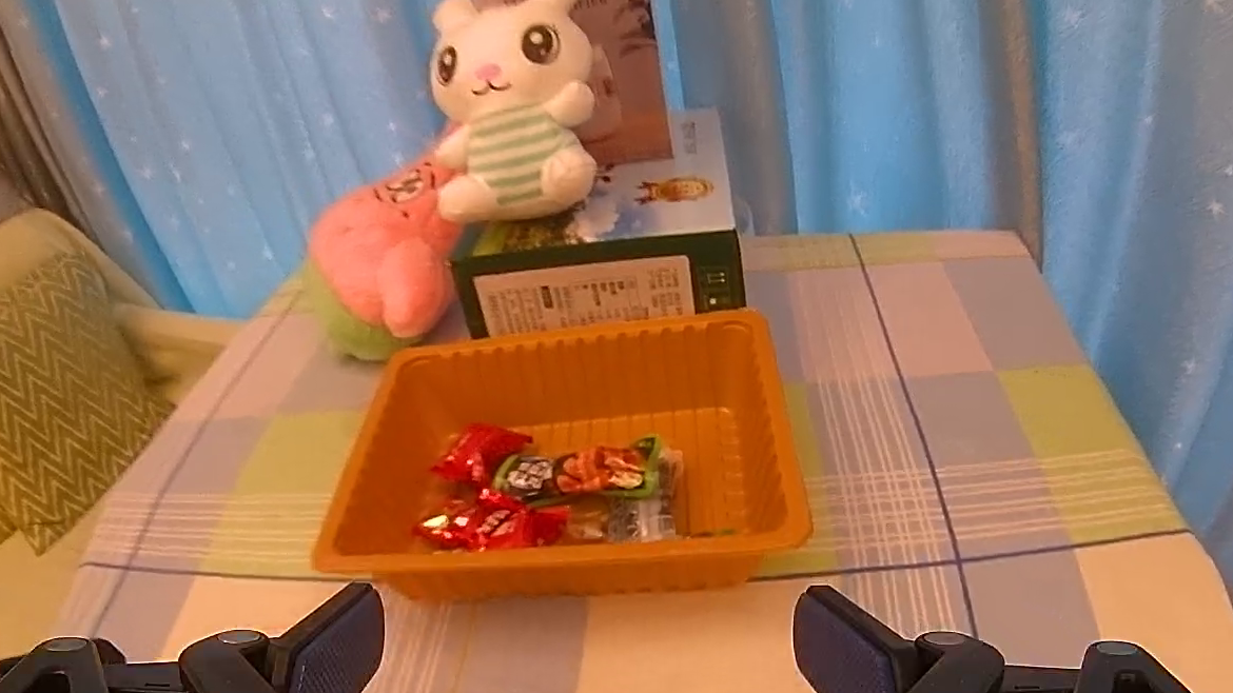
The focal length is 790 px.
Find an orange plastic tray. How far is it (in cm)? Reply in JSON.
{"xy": [693, 380], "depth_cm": 54.9}
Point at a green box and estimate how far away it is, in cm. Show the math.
Position in the image: (652, 242)
Endpoints: (455, 249), (733, 206)
Size in pixels = sqrt((733 - 455)**2 + (249 - 206)**2) = 281 px
Real size ~ 19.7 cm
Depth = focal length * real size / size in pixels = 790 * 19.7 / 281 = 55.4 cm
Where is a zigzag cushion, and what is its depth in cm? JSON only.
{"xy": [32, 390], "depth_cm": 105.1}
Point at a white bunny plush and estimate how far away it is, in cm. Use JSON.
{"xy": [512, 66], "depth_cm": 49.7}
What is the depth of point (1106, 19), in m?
0.550
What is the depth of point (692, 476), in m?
0.510
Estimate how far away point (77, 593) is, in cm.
51.8
